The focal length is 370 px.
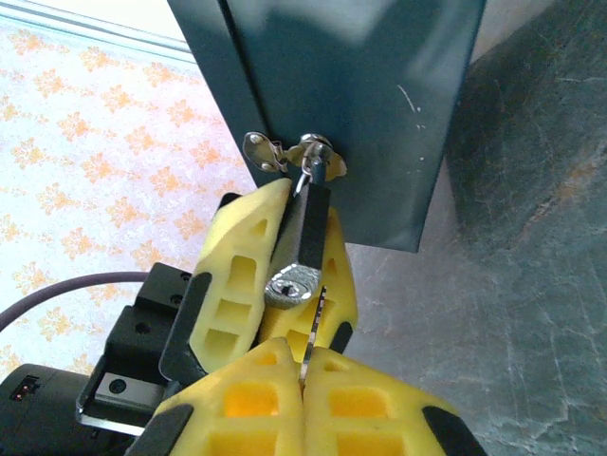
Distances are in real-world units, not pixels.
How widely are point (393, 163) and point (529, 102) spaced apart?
0.07 m

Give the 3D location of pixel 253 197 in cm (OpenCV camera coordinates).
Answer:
(-1.7, -0.9, 12.1)

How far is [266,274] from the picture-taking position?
11.6cm

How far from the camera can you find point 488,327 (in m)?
0.15

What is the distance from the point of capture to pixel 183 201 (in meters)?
0.70

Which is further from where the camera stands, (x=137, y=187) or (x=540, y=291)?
(x=137, y=187)

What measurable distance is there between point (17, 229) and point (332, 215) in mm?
737

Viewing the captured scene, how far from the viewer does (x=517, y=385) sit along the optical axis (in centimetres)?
13.4

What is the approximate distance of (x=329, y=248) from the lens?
11.7cm

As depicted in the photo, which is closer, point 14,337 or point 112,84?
point 14,337

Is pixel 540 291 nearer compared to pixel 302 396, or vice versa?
pixel 302 396

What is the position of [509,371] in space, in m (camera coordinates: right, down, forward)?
(0.076, 0.055, 0.138)

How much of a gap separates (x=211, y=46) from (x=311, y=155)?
45 mm

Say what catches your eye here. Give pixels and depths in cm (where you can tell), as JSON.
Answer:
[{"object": "key", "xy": [312, 336]}, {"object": "padlock", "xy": [310, 223], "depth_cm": 10.4}]

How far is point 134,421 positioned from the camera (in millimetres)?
134

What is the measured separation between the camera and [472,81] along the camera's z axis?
0.20 m

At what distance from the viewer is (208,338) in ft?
0.39

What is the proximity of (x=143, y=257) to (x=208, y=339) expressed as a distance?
0.62 metres
